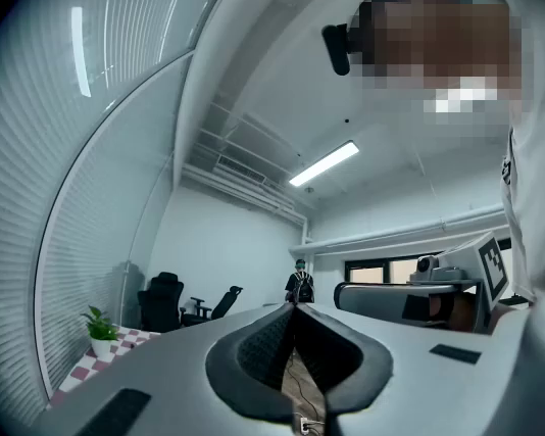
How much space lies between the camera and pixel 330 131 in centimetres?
220.1

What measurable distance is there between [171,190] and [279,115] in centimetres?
216.2

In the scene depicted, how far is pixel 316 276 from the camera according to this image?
3416 millimetres

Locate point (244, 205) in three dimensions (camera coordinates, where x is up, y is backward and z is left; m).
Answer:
(0.280, -3.478, 0.639)

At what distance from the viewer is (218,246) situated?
9.614ft

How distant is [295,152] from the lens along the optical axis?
275.2cm

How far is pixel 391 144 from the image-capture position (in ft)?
6.412

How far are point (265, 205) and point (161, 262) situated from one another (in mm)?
2295

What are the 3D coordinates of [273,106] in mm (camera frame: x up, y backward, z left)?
(1679, -2053, 27)

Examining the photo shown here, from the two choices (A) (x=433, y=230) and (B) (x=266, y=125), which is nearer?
(A) (x=433, y=230)

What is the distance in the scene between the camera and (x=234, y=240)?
313.6 cm

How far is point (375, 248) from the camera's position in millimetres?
2454

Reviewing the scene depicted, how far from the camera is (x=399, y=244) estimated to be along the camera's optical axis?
2.052 metres

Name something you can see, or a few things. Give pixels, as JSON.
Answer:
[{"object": "distant person", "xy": [300, 283]}]

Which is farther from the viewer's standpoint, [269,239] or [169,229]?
[269,239]

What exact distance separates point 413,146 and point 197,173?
3557mm

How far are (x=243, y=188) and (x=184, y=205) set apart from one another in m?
1.178

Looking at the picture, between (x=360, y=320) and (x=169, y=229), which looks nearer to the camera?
(x=360, y=320)
